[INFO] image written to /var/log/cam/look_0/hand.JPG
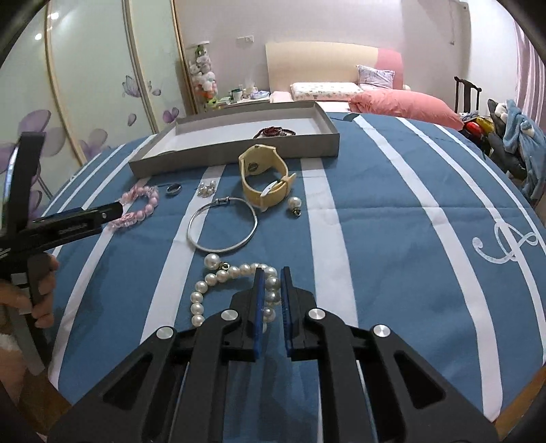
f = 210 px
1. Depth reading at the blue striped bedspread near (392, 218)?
About 18.1 cm from the camera.
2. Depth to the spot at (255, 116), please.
Approximately 41.0 cm.
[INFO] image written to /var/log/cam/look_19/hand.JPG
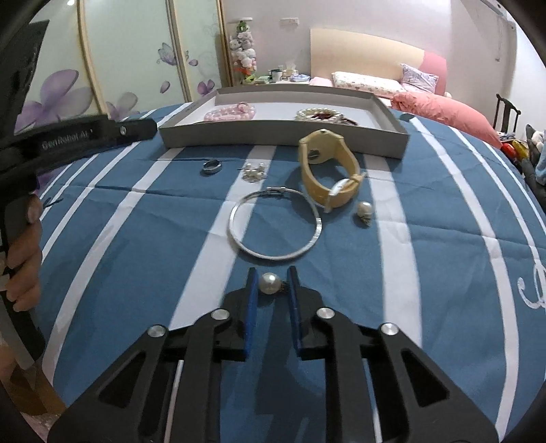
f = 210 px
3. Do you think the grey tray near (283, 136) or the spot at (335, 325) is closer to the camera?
The nearer one is the spot at (335, 325).
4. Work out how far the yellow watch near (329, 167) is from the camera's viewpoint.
Roughly 20.6 cm.
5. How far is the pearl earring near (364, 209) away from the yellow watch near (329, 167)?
My estimate is 7.2 cm.
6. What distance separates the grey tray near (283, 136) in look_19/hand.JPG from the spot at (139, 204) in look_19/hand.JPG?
I get 17.6 cm.
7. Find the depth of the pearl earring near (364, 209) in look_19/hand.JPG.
It's 15.3 cm away.
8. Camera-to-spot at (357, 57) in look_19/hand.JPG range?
144.1 cm, roughly.
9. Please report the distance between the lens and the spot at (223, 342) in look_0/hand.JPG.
Estimated at 6.1 cm.
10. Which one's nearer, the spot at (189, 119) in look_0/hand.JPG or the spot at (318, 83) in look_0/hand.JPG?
Closer: the spot at (189, 119) in look_0/hand.JPG
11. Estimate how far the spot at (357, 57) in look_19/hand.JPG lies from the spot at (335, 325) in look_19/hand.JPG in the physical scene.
Somewhere around 226.6 cm.
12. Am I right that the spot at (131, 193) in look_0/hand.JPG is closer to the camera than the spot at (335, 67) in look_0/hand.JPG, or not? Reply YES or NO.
YES
